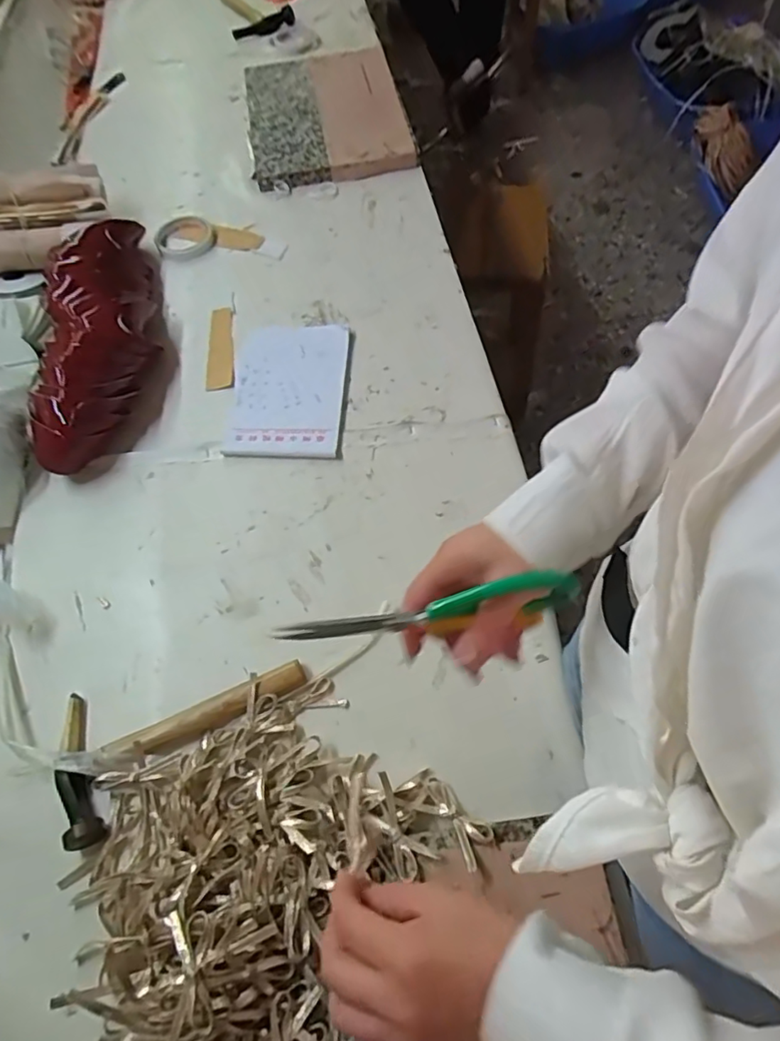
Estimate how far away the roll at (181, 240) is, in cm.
92.0
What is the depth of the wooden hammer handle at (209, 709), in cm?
55.2
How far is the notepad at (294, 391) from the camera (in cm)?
76.1
